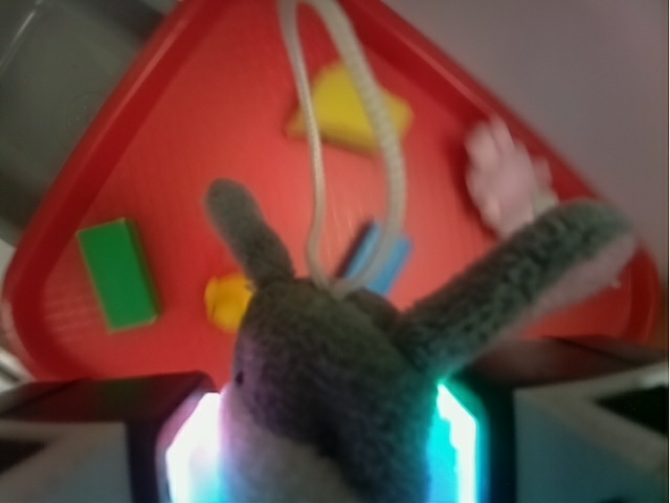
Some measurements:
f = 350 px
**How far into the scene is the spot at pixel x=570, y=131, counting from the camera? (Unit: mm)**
Its depth is about 215mm.

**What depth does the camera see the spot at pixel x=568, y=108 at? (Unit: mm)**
I'd say 214mm.

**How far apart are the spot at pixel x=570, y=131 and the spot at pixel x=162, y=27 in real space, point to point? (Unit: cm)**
It's about 26cm.

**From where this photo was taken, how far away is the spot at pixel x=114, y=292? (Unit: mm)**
Approximately 187mm.

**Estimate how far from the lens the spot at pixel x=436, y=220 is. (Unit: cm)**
It's 22cm away.

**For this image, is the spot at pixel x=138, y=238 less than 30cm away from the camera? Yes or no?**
Yes

